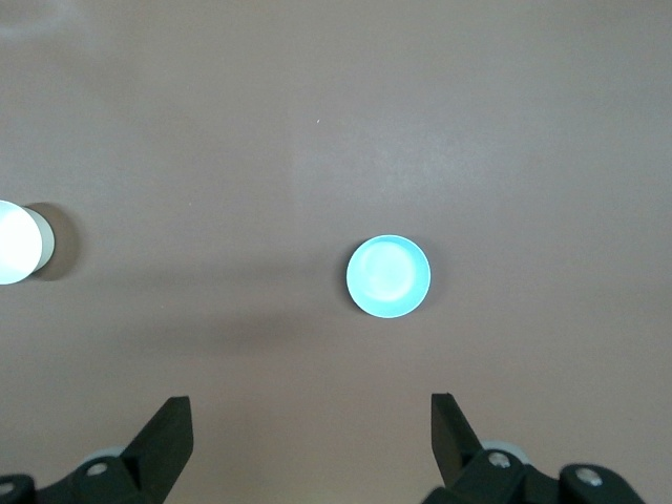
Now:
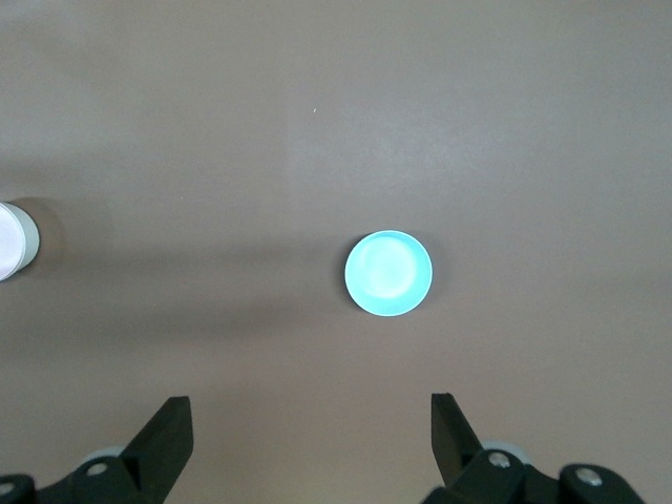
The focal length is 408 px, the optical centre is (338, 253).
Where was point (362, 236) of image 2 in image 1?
[363, 241]
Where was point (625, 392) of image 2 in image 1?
[620, 394]
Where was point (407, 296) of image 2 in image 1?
[407, 299]
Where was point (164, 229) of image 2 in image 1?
[173, 233]
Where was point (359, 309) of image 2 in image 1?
[360, 311]
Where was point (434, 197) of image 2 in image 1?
[432, 204]
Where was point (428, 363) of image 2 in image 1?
[428, 365]
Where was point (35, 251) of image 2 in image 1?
[50, 253]
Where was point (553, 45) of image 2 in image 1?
[544, 60]
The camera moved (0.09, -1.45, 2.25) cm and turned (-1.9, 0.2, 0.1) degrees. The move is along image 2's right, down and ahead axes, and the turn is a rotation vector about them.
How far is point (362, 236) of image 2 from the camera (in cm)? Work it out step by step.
Match in image 1: (363, 241)
Lens distortion: small
Corrected for the turn = (363, 241) rotated by (1.9, -0.2, -0.1) degrees = (362, 227)
Parallax in y = 227 - 236 = -9 px, too small to triangulate
Depth ≈ 58.8 cm
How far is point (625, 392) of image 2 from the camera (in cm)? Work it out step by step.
Match in image 1: (620, 394)
Lens distortion: small
Corrected for the turn = (620, 394) rotated by (1.9, -0.2, -0.1) degrees = (615, 378)
Parallax in y = 378 - 392 = -14 px
Pixels from centre = 378 - 253 = 125 px
Depth = (focal length * move down - pixels from centre * move ahead) / parallax = (408 * (-1.45) - 125 * 2.25) / (-14) = (-591.6 - 281.25) / (-14) = -872.85 / (-14) = 62.3 cm
